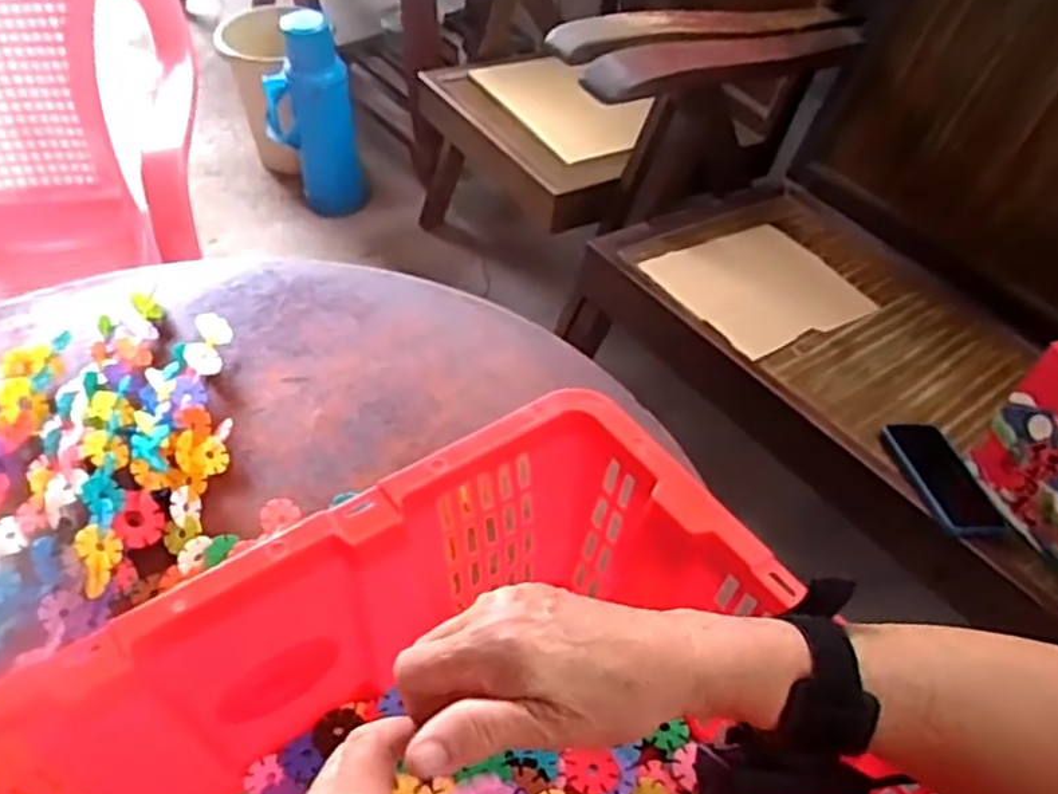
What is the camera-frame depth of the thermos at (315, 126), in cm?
161.8
